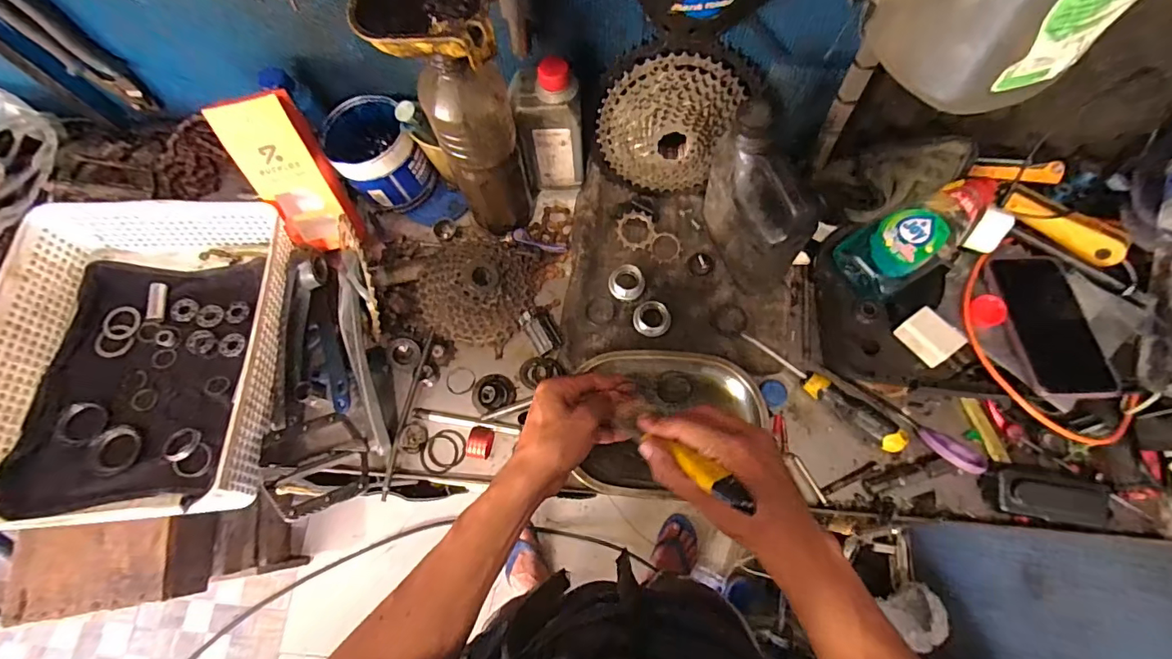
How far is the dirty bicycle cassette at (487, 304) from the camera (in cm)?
57.2
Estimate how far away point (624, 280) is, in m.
0.58
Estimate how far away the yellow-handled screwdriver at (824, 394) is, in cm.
55.0
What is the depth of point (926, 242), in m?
0.49
